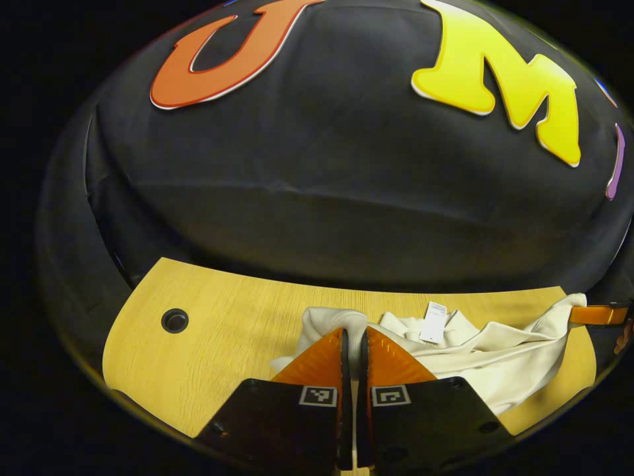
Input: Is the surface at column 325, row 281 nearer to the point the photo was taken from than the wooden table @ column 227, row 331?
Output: Nope.
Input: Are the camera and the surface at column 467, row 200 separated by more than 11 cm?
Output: Yep.
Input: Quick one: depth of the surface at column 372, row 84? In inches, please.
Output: 6.9
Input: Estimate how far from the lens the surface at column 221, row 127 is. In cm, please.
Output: 23.7
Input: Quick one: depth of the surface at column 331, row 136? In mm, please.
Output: 225
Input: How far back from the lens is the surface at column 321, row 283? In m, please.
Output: 0.355
